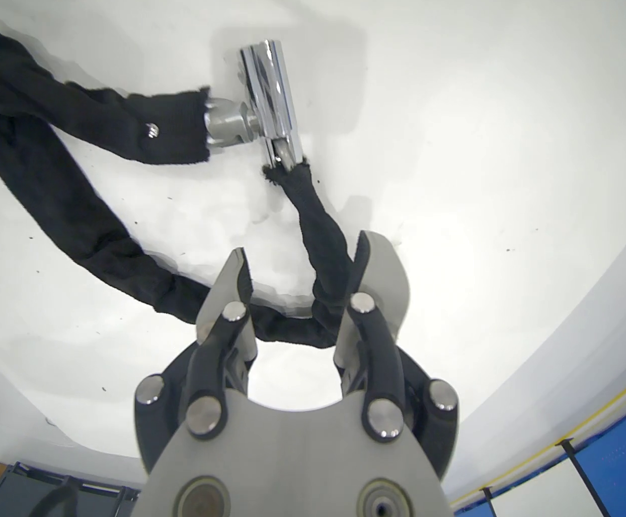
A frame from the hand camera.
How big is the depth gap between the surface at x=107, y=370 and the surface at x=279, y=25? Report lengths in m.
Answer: 0.139 m
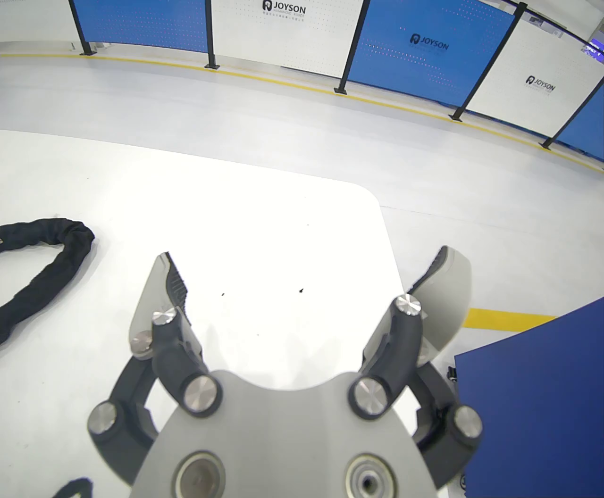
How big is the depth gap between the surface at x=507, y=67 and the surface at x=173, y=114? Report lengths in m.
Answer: 0.355 m
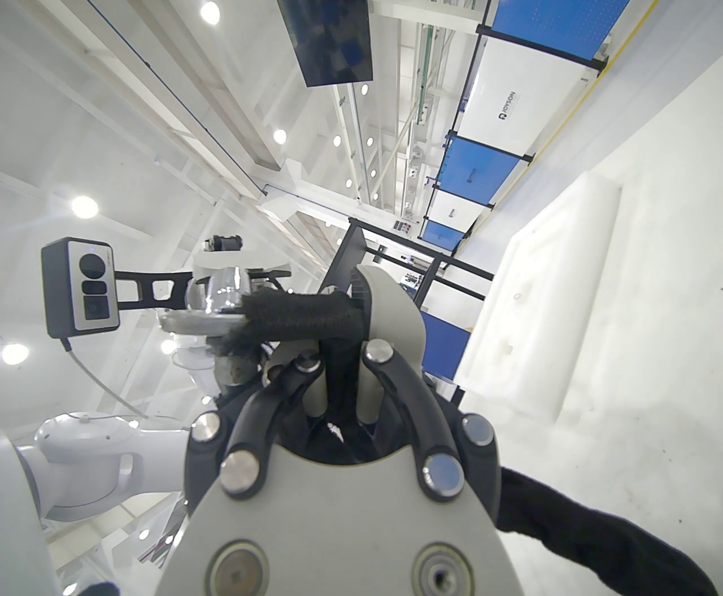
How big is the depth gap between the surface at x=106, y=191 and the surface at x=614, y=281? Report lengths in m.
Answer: 2.748 m
